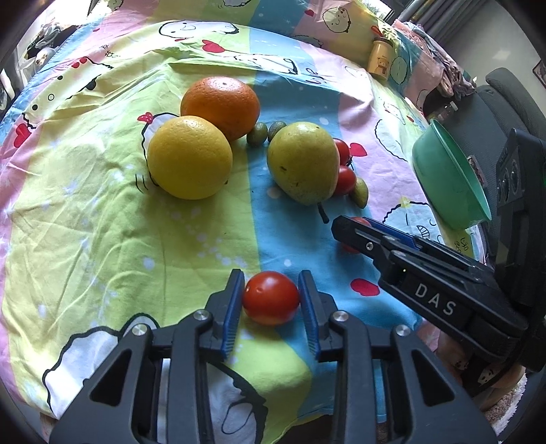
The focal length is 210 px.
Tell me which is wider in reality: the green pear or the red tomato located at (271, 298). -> The green pear
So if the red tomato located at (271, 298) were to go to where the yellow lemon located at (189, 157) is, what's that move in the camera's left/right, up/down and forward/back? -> 4.4 cm to the left, 7.3 cm up, 0.4 cm forward
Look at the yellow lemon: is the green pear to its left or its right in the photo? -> Right
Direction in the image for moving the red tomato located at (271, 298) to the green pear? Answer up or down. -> Up
